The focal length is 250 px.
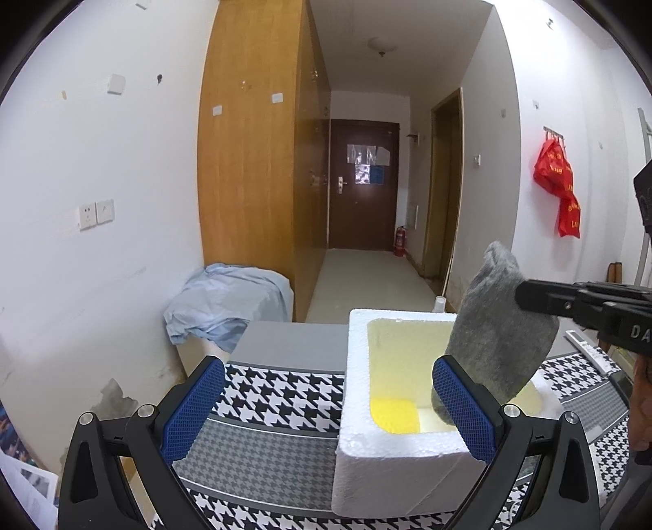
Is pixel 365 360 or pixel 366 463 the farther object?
pixel 365 360

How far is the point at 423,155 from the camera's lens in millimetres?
2679

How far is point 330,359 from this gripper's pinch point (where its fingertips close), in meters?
0.322

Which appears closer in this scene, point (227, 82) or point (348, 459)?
point (348, 459)

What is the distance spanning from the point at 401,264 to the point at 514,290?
3.332m

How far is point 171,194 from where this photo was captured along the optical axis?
1036mm

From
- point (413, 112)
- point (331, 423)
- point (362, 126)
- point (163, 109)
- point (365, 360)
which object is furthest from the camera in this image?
point (362, 126)

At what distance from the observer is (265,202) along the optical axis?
50.97 inches

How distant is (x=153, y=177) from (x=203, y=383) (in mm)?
1209

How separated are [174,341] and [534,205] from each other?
206.5 cm

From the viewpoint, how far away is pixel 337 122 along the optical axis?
10.514 feet

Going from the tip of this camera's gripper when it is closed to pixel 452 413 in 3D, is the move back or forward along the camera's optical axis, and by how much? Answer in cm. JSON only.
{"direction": "back", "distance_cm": 4.6}

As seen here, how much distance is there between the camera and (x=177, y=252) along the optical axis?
115.4 cm

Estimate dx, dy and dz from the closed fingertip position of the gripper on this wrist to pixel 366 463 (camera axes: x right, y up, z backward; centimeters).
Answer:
(2.2, -6.7, 1.7)

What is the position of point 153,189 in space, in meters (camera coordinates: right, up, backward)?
(-0.803, 0.432, -0.891)

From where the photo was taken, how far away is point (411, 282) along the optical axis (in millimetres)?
2762

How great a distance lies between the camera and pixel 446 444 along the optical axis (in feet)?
0.370

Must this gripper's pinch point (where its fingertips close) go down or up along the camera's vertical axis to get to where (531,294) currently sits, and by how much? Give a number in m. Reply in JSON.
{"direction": "up", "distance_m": 0.028}

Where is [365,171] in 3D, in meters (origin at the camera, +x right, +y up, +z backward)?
(0.568, 1.678, -3.467)

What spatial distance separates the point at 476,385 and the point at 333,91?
4.163m

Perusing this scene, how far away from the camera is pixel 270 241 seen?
4.538 feet

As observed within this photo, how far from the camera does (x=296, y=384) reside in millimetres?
375

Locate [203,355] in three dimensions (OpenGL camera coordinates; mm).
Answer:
(-593, -344, -1059)

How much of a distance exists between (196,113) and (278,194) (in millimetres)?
749

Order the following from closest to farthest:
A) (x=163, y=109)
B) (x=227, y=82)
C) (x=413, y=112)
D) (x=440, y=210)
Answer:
(x=163, y=109) → (x=227, y=82) → (x=440, y=210) → (x=413, y=112)

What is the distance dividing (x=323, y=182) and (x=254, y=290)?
6.845 ft

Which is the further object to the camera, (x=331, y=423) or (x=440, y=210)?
(x=440, y=210)
